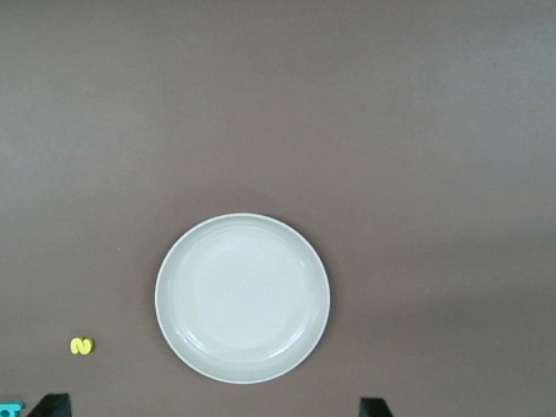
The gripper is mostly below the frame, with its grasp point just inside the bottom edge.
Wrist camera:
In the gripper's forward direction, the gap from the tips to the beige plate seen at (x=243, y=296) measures 40.8 cm.
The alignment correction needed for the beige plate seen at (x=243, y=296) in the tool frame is 0.4 cm right and 6.6 cm down.
